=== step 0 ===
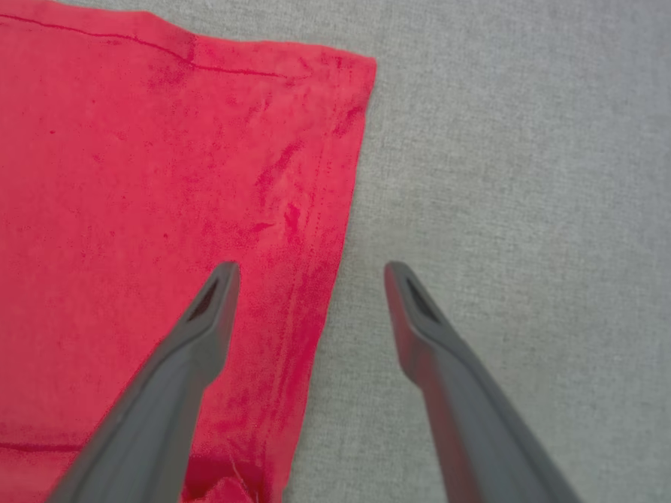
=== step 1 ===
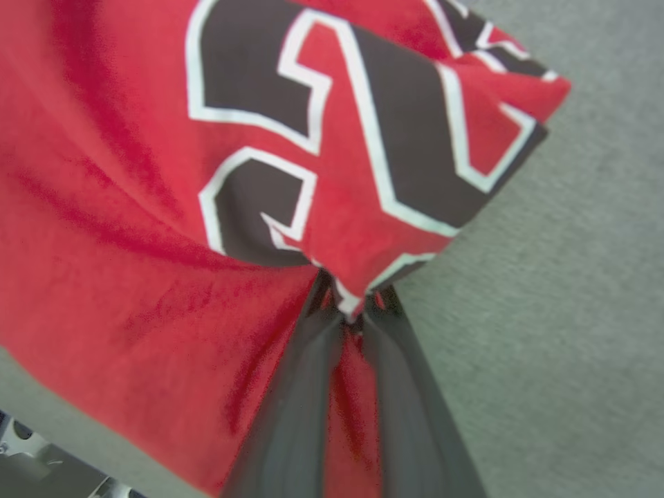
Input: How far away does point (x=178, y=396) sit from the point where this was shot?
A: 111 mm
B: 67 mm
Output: A: 111 mm
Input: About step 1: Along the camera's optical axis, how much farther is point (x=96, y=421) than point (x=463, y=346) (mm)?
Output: 20 mm
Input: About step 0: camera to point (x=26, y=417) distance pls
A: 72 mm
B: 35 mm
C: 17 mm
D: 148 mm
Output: D: 148 mm
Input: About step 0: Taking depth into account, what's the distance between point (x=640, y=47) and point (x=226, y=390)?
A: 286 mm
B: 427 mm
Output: A: 286 mm
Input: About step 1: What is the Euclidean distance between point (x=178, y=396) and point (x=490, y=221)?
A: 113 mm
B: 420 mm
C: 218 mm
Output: A: 113 mm
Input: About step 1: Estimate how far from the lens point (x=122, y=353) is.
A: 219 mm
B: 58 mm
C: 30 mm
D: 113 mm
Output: D: 113 mm
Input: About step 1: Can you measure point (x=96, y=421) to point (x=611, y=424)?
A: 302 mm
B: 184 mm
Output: B: 184 mm
